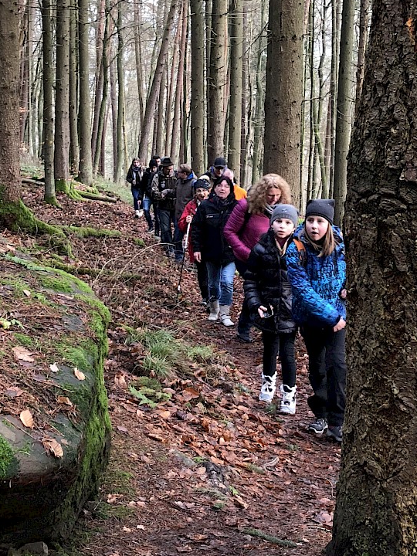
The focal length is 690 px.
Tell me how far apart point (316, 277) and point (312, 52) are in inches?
678

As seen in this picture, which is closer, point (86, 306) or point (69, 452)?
point (69, 452)

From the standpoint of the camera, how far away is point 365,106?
9.74 ft

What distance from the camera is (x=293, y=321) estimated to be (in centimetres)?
709

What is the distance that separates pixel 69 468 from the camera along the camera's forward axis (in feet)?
11.5

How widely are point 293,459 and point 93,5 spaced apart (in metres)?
28.5

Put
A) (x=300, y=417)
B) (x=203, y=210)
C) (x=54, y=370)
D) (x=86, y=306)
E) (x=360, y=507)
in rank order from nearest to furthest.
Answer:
(x=360, y=507), (x=54, y=370), (x=86, y=306), (x=300, y=417), (x=203, y=210)

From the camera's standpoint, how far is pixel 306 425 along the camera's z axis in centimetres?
697

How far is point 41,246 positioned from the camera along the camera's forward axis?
28.9ft

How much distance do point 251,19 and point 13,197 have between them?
25735 mm

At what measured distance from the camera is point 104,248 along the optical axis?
11524mm

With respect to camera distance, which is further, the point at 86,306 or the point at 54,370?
the point at 86,306

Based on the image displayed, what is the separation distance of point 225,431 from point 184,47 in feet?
85.9

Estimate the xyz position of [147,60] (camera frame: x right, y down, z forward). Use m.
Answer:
(-3.93, -14.22, 45.11)

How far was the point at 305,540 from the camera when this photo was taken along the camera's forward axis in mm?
4273

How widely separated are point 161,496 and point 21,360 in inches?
56.5

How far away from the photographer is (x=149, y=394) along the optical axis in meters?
6.38

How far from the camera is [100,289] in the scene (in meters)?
8.69

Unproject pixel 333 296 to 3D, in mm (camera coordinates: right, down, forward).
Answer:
(1131, 167, 6186)

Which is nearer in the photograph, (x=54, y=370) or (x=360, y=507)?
(x=360, y=507)

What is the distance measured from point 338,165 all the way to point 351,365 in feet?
39.8

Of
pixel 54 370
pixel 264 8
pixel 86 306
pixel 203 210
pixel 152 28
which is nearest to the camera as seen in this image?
pixel 54 370

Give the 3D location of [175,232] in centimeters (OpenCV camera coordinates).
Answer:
(-68, -96, 1457)
